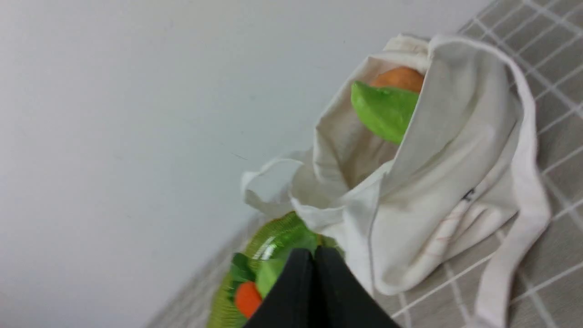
What's the camera depth reading for the point at (438, 286)?
A) 0.162 meters
B) 0.314 meters
C) 0.607 meters
B
Depth ordering question: the point at (413, 150) in front of the point at (113, 231) relative to the camera?
A) Yes
B) No
A
I'd like the distance from the camera to the point at (402, 69).
A) 0.369 meters
B) 0.575 meters
C) 0.895 meters
D) 1.394 meters
A
which of the point at (184, 55) and the point at (342, 242) does the camera see from farther away
A) the point at (342, 242)
B) the point at (184, 55)
B
Find the distance between the point at (377, 230) and the camera.
A) 0.324 meters
B) 0.169 meters
A
Distance of the point at (342, 242) relative to the point at (438, 286)?
A) 0.086 meters
B) 0.044 meters
A
